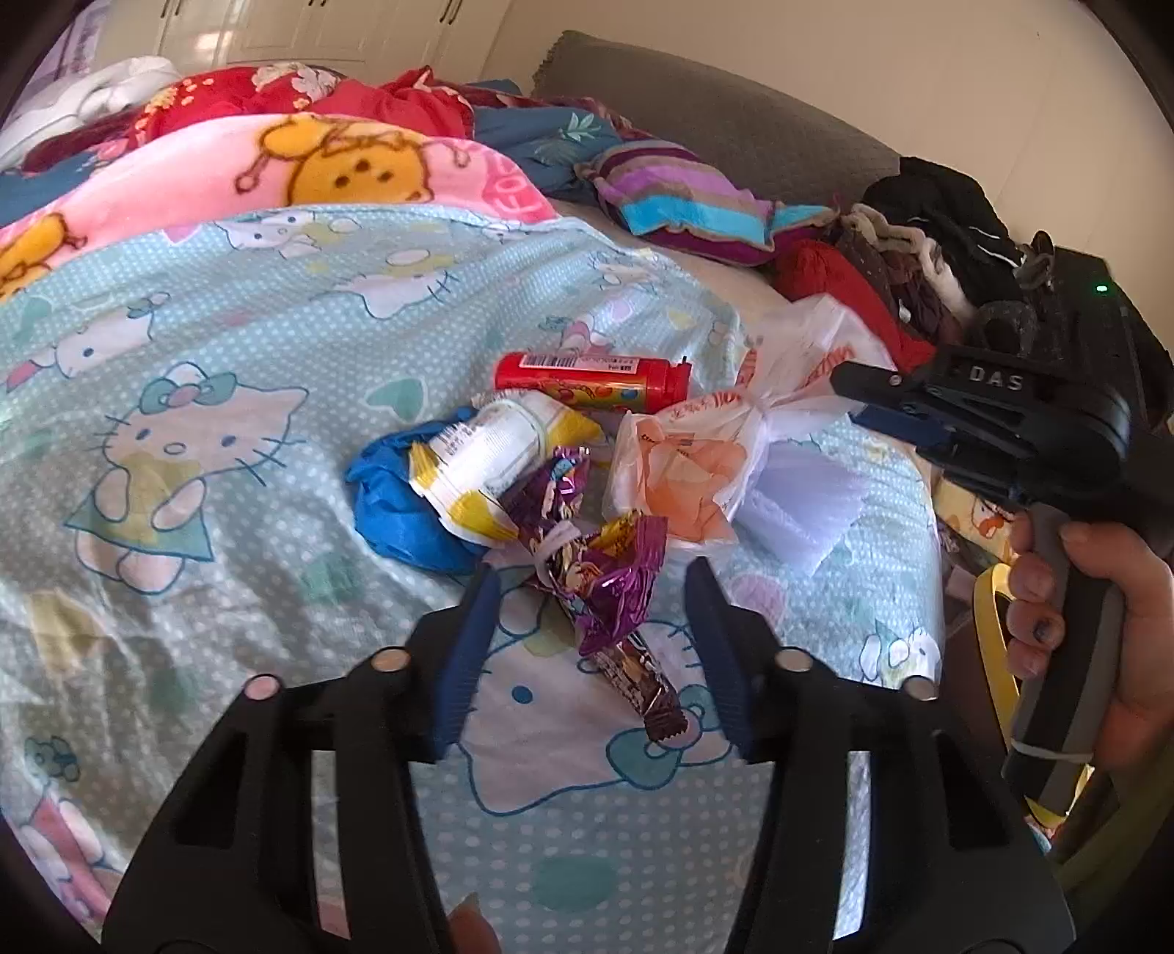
* **the purple foil wrapper near (594, 580) depth from viewpoint:** 12.5 cm
* **yellow-and-white wrapper pixel:** (488, 459)
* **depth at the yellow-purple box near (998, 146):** not in the image
